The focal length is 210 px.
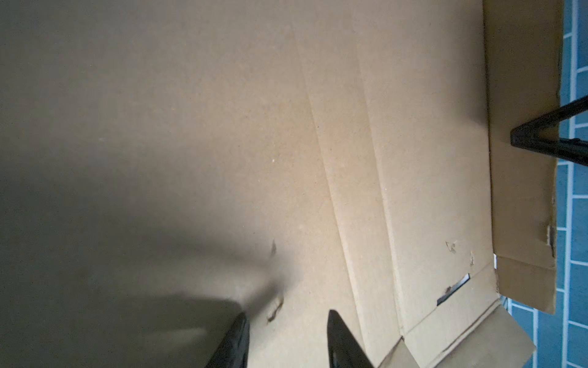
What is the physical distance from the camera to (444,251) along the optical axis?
0.188 m

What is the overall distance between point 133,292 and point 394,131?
0.167 metres

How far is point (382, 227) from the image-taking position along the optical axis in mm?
145

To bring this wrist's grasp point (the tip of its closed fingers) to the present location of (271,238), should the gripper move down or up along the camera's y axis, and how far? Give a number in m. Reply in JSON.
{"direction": "up", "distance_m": 0.033}

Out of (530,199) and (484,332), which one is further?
(484,332)

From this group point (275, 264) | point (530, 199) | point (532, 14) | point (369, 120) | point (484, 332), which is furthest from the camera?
point (484, 332)

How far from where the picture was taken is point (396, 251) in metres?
0.155

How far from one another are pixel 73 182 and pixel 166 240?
0.033 metres

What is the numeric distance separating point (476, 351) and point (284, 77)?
1.018ft

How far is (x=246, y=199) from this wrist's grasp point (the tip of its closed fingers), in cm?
5.4

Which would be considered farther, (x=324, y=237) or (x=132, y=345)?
(x=324, y=237)

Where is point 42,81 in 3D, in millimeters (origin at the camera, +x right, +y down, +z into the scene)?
(-74, -34, 63)

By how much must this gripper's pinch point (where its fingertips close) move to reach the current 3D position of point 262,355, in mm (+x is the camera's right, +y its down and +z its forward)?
(-11, 22, 10)

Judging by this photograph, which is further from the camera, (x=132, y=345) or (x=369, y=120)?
(x=369, y=120)

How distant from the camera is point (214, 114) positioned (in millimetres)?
87

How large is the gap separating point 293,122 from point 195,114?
4.6 cm

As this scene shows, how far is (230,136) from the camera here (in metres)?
0.090

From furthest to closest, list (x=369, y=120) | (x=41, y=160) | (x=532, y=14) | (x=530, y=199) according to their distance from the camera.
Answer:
(x=530, y=199) > (x=532, y=14) > (x=369, y=120) > (x=41, y=160)

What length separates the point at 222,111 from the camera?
88 mm

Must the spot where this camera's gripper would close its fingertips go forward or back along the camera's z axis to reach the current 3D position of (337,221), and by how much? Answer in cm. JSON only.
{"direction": "forward", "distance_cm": 3.0}

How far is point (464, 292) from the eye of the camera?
0.694 ft

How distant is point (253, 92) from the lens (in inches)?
3.71

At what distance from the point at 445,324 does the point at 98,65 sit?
0.296 m

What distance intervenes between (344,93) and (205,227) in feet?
0.335

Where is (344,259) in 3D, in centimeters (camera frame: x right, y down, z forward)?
(3.6, 3.5, 12.9)

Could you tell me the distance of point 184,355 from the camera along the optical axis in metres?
0.086

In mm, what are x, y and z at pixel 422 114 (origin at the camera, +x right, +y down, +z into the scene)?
(104, -62, 157)
